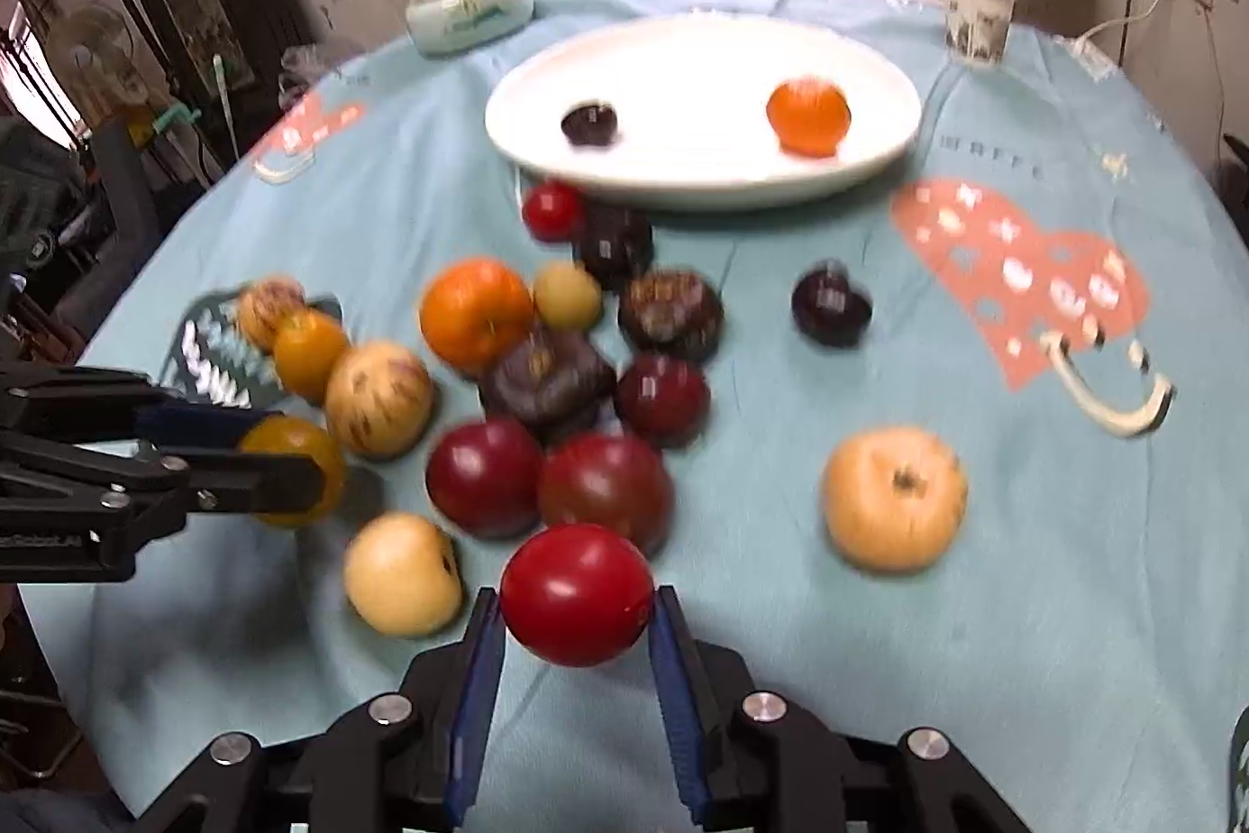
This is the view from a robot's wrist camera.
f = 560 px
A grasp on the red fruit at x=576, y=594 requires a jaw opening of about 31mm.
Between the blue tablecloth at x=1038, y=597 and the white oval plate, the one more in the foreground is the blue tablecloth.
Taking depth into account, the red fruit at x=576, y=594 and the white oval plate at x=678, y=187 are 176mm apart.
distance from the blue tablecloth to the small dark fruit at x=589, y=123 is roughly 300mm
Of the small dark fruit at x=589, y=123 and the red fruit at x=576, y=594, the one with the larger depth is the small dark fruit.
